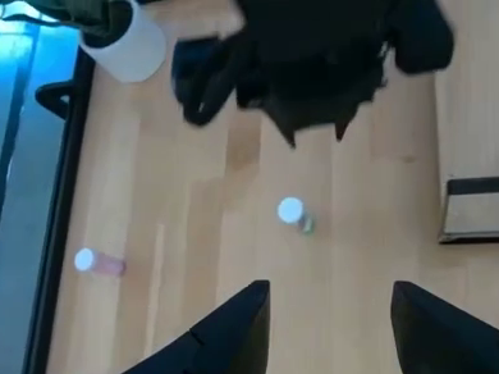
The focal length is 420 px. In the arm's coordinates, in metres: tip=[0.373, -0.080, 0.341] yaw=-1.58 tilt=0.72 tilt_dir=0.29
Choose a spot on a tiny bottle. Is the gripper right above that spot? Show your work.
Tiny bottle: pixel (293, 215)
Spot straight below the gripper: (389, 359)
Gap right in the picture ≈ -0.083 m
Gap up in the picture ≈ 0.141 m
Picture right, in the arm's axes = (cos(yaw), sin(yaw)) = (cos(-1.58), sin(-1.58)) = (-0.009, -1.000)
Picture up, in the arm's axes = (-sin(yaw), cos(yaw)) = (1.000, -0.009)
Move = gap right * picture right + gap up * picture up = -0.083 * (-0.009, -1.000) + 0.141 * (1.000, -0.009) = (0.142, 0.082) m
Target = tip + move = (0.373, -0.080) + (0.142, 0.082) = (0.515, 0.002) m
Distance to move = sqrt(0.142^2 + 0.082^2) = 0.164 m
Lined up (within 0.02 m)? 0.164 >= 0.02, so no
